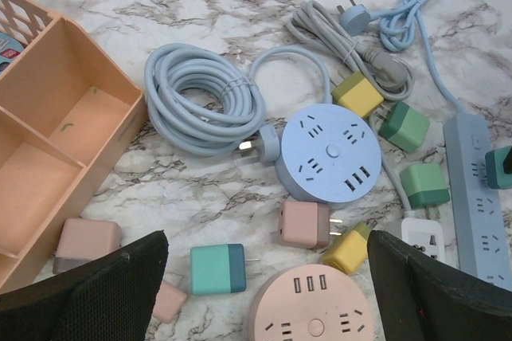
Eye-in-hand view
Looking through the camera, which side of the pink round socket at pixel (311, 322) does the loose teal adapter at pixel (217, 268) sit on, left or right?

left

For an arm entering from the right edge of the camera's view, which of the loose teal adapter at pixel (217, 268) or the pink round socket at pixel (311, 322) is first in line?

the pink round socket

